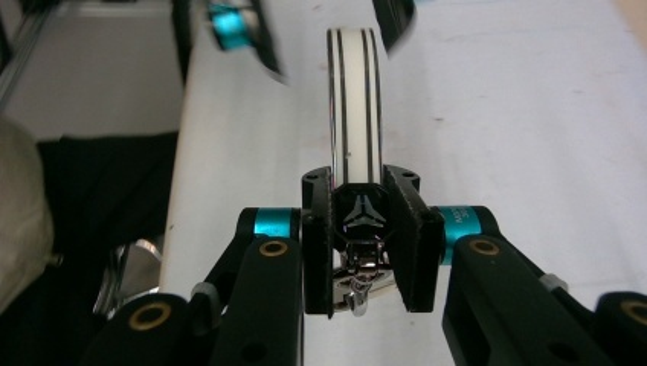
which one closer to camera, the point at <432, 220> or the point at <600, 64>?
I'd say the point at <432, 220>.

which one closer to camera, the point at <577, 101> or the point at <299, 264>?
I'd say the point at <299, 264>.

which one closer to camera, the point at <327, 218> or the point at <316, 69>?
I'd say the point at <327, 218>.

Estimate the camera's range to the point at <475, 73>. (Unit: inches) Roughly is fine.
Close to 14 in.

